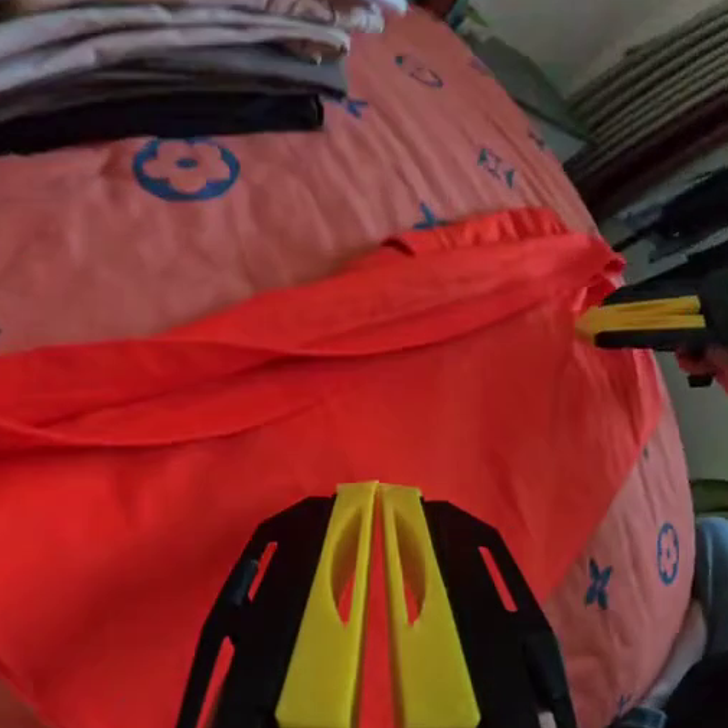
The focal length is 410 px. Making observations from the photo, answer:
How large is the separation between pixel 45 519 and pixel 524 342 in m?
0.327

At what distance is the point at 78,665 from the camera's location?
0.353 ft

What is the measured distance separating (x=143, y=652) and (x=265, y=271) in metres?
0.211

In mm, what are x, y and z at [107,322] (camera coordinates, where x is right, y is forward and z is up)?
(-128, 186, 28)

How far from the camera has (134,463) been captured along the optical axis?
15.9 centimetres

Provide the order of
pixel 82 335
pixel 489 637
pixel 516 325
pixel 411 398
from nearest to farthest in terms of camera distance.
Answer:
pixel 489 637 → pixel 82 335 → pixel 411 398 → pixel 516 325

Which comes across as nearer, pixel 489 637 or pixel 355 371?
pixel 489 637

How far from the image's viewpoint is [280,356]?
203 millimetres

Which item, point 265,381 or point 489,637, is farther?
point 265,381

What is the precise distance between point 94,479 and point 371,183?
0.288m

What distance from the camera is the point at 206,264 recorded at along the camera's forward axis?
0.748 ft

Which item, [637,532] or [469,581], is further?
[637,532]

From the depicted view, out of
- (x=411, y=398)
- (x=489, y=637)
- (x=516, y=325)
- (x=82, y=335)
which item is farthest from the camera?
(x=516, y=325)

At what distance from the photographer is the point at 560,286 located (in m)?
0.373

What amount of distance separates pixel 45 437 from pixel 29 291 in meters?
0.088

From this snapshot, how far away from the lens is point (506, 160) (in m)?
0.474

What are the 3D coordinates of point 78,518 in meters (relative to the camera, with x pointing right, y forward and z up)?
(-0.118, 0.133, -0.055)

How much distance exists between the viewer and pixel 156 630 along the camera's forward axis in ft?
0.420

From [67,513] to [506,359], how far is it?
28.8 cm

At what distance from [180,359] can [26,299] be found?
0.097 m

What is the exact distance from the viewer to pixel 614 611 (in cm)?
27.3

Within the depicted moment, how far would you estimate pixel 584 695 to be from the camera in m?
0.227

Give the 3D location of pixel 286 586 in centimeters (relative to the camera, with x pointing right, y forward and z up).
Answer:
(-1.7, 7.7, -4.7)
